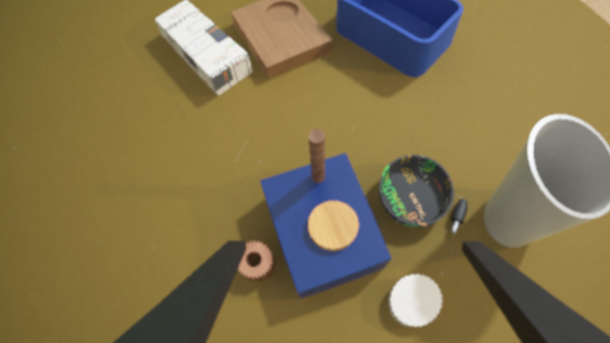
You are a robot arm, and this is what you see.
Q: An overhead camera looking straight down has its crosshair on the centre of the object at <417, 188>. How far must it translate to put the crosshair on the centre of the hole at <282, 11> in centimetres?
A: approx. 25 cm
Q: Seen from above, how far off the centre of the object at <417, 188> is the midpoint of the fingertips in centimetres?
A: approx. 11 cm
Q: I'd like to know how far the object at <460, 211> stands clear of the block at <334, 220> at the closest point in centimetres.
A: approx. 6 cm
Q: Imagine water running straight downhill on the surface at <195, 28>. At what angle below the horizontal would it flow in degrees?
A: approx. 0 deg
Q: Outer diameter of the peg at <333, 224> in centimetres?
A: approx. 4 cm
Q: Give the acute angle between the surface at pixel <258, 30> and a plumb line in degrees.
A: approx. 90 deg
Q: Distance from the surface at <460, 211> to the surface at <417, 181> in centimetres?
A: approx. 5 cm
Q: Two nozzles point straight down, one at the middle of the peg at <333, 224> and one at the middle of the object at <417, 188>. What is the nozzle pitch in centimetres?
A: approx. 8 cm
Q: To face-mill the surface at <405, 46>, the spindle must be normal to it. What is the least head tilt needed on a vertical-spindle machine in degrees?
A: approx. 90 deg
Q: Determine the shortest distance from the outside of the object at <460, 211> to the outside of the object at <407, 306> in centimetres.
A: approx. 5 cm
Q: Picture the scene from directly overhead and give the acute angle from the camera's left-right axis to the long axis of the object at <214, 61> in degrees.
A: approx. 48 deg
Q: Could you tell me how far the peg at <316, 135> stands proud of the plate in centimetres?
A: approx. 6 cm
